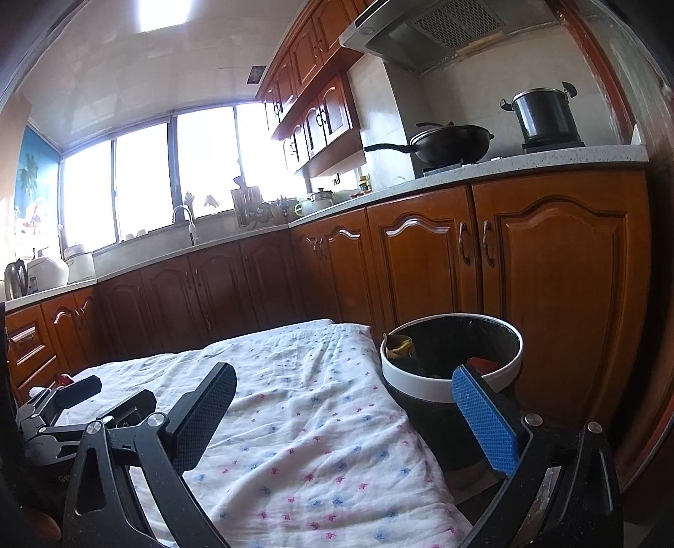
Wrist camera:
[request] Quick one: the surface at (386, 177) nearer the lens than the surface at (473, 283)? (yes/no)
[reply] no
[request] Estimate how far from the lens the surface at (375, 380) is.
[reply] 12.5 inches
[request] Could you estimate how far the surface at (125, 305) is from the camera?
[reply] 48.5 inches
[request] Given the surface at (368, 243) and the surface at (197, 330), return the one farther from the camera.
[reply] the surface at (197, 330)
[request] Tell me the distance between the surface at (197, 330) and the surface at (386, 177).
[reply] 57.3 inches
[request] Is the surface at (418, 336) more than 7 inches from where the picture was taken? (yes/no)
[reply] yes
[request] distance the surface at (418, 336) and the surface at (473, 283)
[reply] 12.5 inches
